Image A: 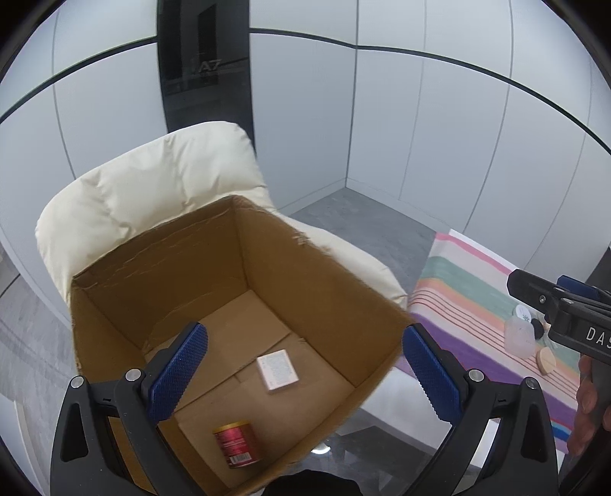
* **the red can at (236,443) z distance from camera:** 21.7cm
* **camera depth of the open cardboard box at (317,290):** 27.8cm
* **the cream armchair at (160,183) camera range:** 38.7cm
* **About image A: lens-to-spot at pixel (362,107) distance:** 121.2cm
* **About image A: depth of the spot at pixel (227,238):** 36.1cm
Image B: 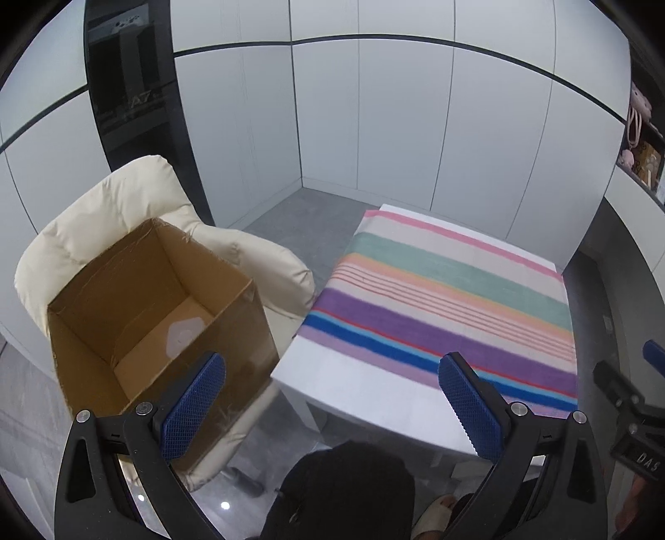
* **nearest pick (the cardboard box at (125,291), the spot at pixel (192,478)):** the spot at pixel (192,478)
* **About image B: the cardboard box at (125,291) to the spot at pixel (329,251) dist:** 96.5cm
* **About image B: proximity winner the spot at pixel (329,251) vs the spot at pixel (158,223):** the spot at pixel (158,223)
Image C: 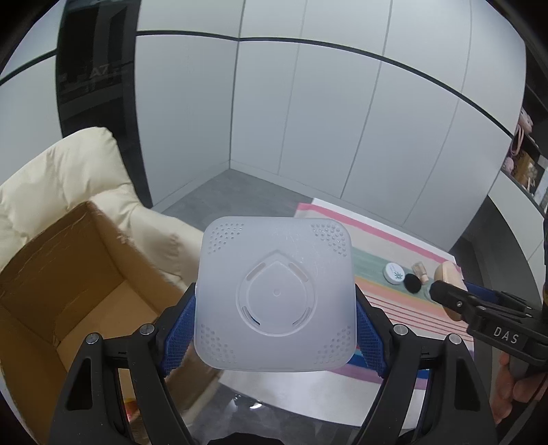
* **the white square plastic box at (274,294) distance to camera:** 9.5cm
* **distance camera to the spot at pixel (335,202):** 138.0cm
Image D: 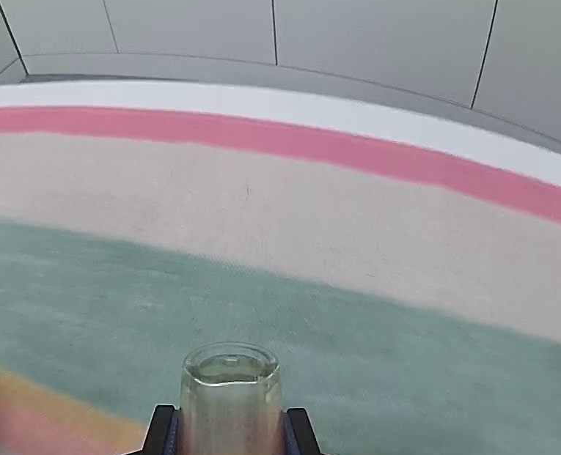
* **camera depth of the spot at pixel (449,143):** 27.4cm
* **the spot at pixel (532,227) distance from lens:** 23.0cm
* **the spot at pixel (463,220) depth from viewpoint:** 23.2cm
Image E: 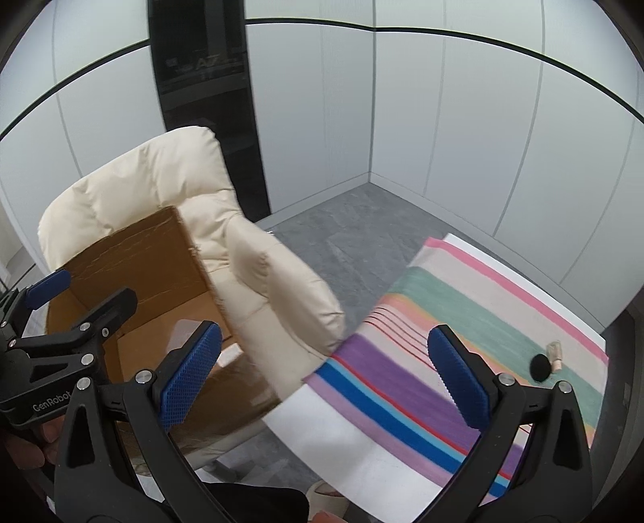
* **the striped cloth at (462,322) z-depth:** 37.0cm
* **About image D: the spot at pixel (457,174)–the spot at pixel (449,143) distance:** 2.9cm
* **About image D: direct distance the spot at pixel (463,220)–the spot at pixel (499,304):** 5.3cm
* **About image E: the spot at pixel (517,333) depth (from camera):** 33.6cm
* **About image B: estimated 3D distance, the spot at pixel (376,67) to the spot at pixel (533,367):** 135.4cm
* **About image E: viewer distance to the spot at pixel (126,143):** 60.5cm
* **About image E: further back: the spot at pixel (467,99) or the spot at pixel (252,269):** the spot at pixel (467,99)
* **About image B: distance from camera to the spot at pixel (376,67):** 91.7cm
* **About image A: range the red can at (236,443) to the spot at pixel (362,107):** 159.9cm
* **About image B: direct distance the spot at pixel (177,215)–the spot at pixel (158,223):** 17.5cm
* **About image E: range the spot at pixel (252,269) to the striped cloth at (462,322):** 39.1cm
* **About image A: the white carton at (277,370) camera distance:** 29.4cm
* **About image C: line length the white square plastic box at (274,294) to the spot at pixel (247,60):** 147.6cm
